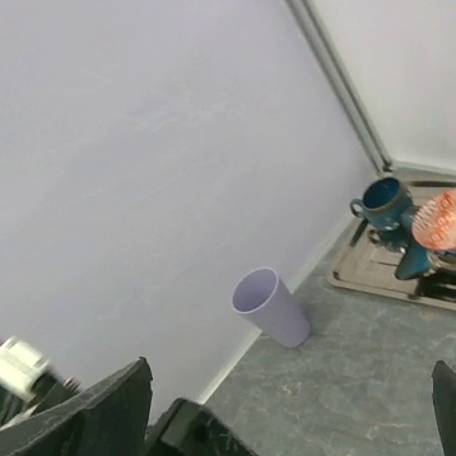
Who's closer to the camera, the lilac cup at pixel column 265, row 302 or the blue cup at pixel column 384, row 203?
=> the lilac cup
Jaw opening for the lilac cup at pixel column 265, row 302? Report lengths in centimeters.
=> 7.5 cm
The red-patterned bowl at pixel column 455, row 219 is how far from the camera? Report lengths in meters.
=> 0.769 m
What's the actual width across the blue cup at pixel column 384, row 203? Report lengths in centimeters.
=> 8.2 cm
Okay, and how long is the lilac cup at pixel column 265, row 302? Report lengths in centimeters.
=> 14.1 cm
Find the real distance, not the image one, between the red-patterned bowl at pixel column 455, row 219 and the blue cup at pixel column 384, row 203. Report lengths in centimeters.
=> 14.8 cm
